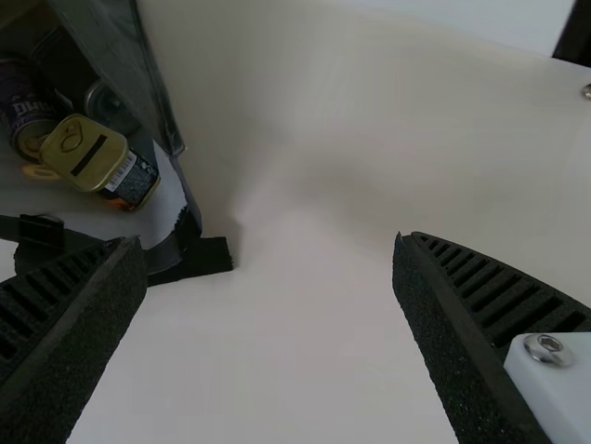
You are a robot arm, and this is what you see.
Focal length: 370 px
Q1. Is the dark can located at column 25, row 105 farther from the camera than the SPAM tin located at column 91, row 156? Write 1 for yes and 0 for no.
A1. 1

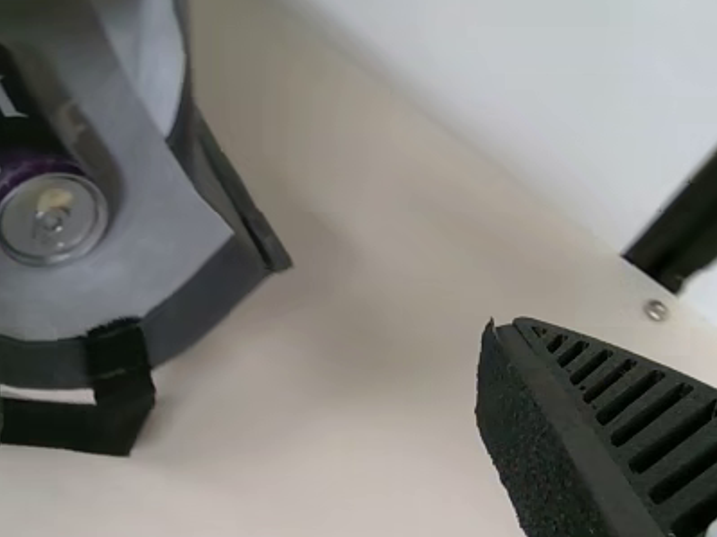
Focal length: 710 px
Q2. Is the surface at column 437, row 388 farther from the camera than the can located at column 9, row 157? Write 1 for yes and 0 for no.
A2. 1

